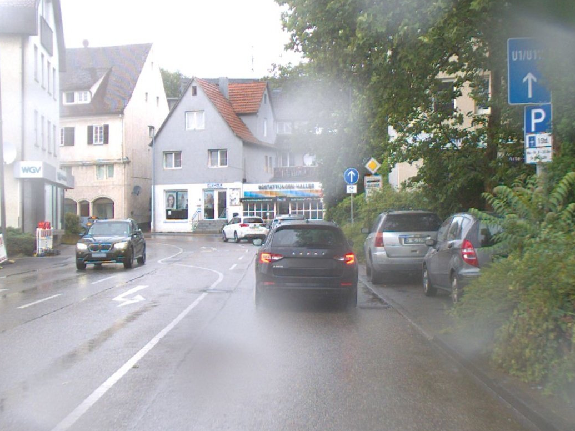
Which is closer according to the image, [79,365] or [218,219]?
[79,365]

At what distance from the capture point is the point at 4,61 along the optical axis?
126 feet

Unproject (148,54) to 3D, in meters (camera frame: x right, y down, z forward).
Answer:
(-12.01, -13.18, 77.43)

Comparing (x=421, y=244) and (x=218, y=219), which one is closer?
(x=421, y=244)

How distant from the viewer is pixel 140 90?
247 feet

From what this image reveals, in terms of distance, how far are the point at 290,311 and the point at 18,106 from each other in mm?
27131

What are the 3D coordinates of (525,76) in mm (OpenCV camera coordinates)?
(3355, -1859, 12565)

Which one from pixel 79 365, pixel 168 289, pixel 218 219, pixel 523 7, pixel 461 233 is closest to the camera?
pixel 79 365

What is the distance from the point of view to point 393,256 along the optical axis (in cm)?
2066

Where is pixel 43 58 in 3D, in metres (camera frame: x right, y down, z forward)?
(-11.41, -7.01, 42.06)

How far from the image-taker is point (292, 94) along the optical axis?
50.7m

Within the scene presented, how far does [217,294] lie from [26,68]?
2407 centimetres

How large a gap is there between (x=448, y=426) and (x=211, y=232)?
6123 cm

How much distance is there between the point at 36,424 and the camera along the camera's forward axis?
679cm

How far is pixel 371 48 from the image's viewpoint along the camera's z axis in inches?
730

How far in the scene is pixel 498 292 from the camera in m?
9.07

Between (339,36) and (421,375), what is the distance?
9226mm

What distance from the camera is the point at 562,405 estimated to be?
6.99 metres

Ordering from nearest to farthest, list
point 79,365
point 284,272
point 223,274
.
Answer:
1. point 79,365
2. point 284,272
3. point 223,274

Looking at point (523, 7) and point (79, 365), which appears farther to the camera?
point (523, 7)

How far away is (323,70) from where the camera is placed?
19.4 metres

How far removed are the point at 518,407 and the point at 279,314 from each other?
7060 millimetres

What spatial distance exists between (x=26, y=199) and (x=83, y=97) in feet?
124
